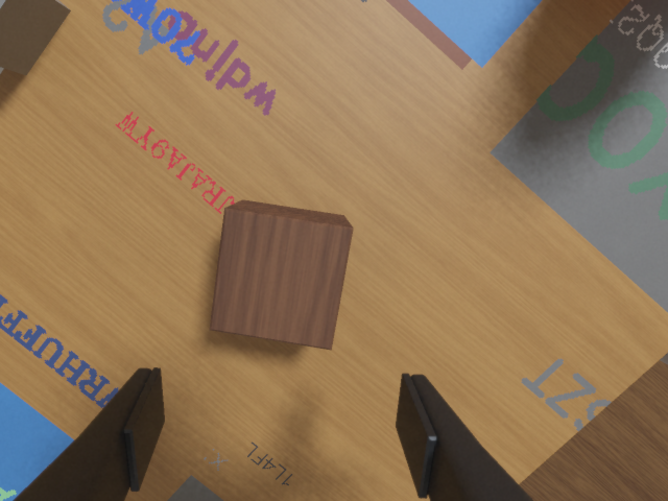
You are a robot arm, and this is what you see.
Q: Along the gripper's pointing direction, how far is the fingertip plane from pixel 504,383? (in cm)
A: 6.8 cm.
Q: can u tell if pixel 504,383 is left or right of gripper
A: Right.
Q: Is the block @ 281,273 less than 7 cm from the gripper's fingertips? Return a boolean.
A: True
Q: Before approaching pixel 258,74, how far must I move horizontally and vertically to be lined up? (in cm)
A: Left: 1.0 cm; up: 7.6 cm.
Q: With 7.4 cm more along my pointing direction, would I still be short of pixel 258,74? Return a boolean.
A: True
